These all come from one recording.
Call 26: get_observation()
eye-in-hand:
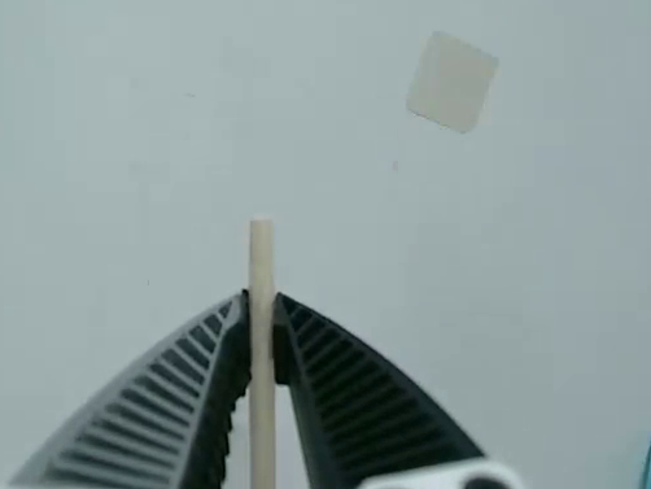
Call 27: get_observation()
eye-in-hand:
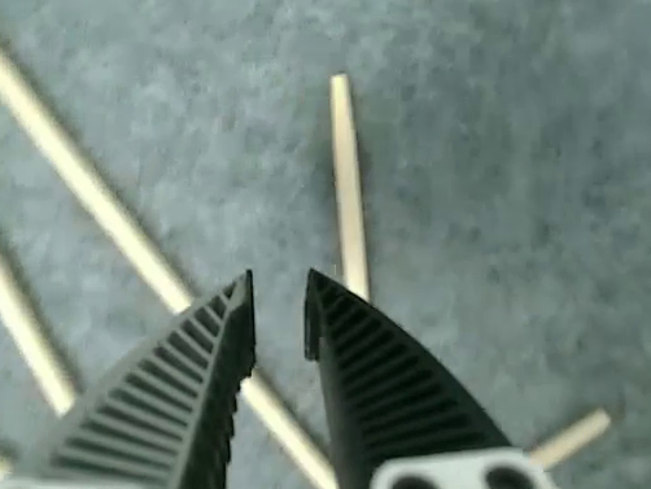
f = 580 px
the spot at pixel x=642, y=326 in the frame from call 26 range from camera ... 488 mm
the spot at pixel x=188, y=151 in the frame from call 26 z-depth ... 377 mm
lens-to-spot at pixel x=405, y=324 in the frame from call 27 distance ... 165 mm
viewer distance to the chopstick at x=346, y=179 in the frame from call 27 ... 154 mm
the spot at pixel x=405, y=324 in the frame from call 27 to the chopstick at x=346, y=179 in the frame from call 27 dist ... 44 mm
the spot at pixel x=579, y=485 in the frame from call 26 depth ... 519 mm
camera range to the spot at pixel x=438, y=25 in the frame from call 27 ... 148 mm
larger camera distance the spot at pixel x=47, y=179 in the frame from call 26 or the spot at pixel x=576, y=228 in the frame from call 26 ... the spot at pixel x=576, y=228 in the frame from call 26
